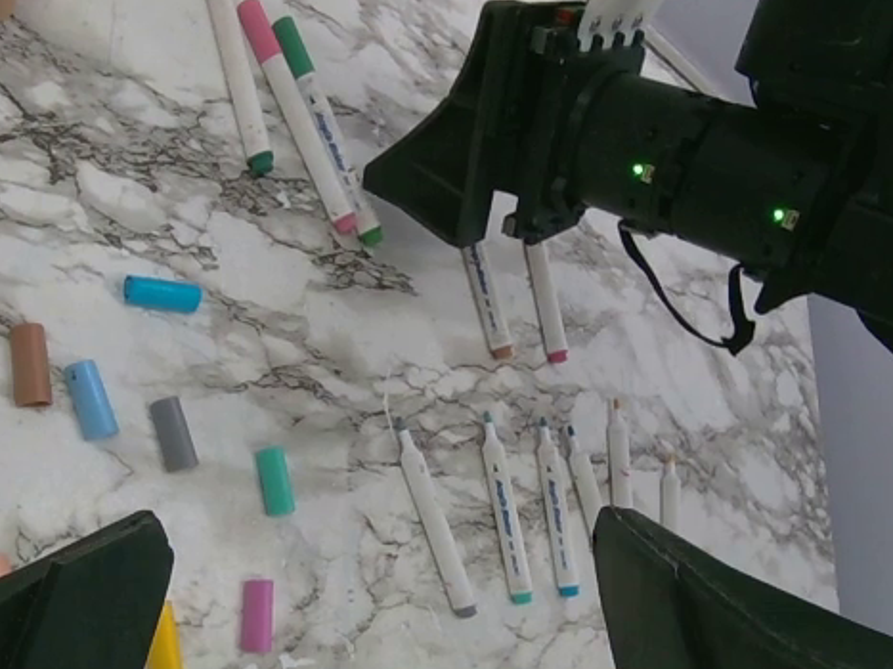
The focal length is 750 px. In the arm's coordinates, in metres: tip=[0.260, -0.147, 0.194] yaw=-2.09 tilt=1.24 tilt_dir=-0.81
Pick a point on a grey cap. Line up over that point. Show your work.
Grey cap: at (173, 432)
Where the gripper would land: (87, 577)
Gap right in the image ≈ 0.027 m
Gap up in the image ≈ 0.059 m
Image right, in the arm's axes = (cos(yaw), sin(yaw)) = (cos(-2.09), sin(-2.09)) = (-0.496, -0.868)
Image up, in the arm's axes = (-sin(yaw), cos(yaw)) = (0.868, -0.496)
Move = gap right × image right + gap up × image up = 0.027 × (-0.496, -0.868) + 0.059 × (0.868, -0.496) = (0.038, -0.053) m
Goal = tip + move = (0.260, -0.147) + (0.038, -0.053) = (0.298, -0.200) m
Distance to move = √(0.038² + (-0.053)²) = 0.065 m
Already lined up (within 0.02 m)? 0.065 ≥ 0.02, so no
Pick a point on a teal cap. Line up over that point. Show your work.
Teal cap: at (270, 459)
Where the gripper would land: (87, 577)
Gap right in the image ≈ 0.074 m
Gap up in the image ≈ 0.055 m
Image right, in the arm's axes = (cos(yaw), sin(yaw)) = (cos(-2.09), sin(-2.09)) = (-0.496, -0.868)
Image up, in the arm's axes = (-sin(yaw), cos(yaw)) = (0.868, -0.496)
Move = gap right × image right + gap up × image up = 0.074 × (-0.496, -0.868) + 0.055 × (0.868, -0.496) = (0.011, -0.092) m
Goal = tip + move = (0.260, -0.147) + (0.011, -0.092) = (0.271, -0.239) m
Distance to move = √(0.011² + (-0.092)²) = 0.093 m
Already lined up (within 0.02 m)? 0.093 ≥ 0.02, so no
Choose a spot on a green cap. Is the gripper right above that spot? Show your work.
Green cap: at (287, 35)
Where the gripper would land: (87, 577)
Gap right in the image ≈ 0.067 m
Gap up in the image ≈ 0.277 m
Image right, in the arm's axes = (cos(yaw), sin(yaw)) = (cos(-2.09), sin(-2.09)) = (-0.496, -0.868)
Image up, in the arm's axes = (-sin(yaw), cos(yaw)) = (0.868, -0.496)
Move = gap right × image right + gap up × image up = 0.067 × (-0.496, -0.868) + 0.277 × (0.868, -0.496) = (0.207, -0.196) m
Goal = tip + move = (0.260, -0.147) + (0.207, -0.196) = (0.467, -0.343) m
Distance to move = √(0.207² + (-0.196)²) = 0.285 m
Lined up (within 0.02 m)? 0.285 ≥ 0.02, so no
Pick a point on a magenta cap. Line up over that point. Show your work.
Magenta cap: at (259, 593)
Where the gripper would land: (87, 577)
Gap right in the image ≈ 0.071 m
Gap up in the image ≈ -0.005 m
Image right, in the arm's axes = (cos(yaw), sin(yaw)) = (cos(-2.09), sin(-2.09)) = (-0.496, -0.868)
Image up, in the arm's axes = (-sin(yaw), cos(yaw)) = (0.868, -0.496)
Move = gap right × image right + gap up × image up = 0.071 × (-0.496, -0.868) + (-0.005) × (0.868, -0.496) = (-0.040, -0.059) m
Goal = tip + move = (0.260, -0.147) + (-0.040, -0.059) = (0.220, -0.206) m
Distance to move = √((-0.040)² + (-0.059)²) = 0.071 m
Already lined up (within 0.02 m)? 0.071 ≥ 0.02, so no
